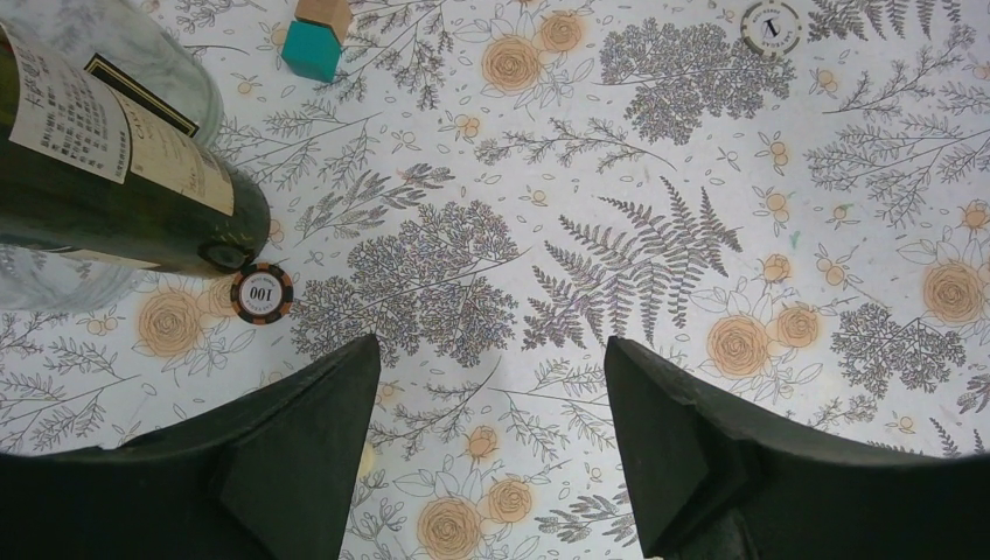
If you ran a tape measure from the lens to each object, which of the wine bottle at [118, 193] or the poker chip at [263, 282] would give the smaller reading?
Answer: The wine bottle.
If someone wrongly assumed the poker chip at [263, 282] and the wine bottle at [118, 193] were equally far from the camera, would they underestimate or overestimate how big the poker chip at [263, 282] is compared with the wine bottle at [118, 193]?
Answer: Underestimate.
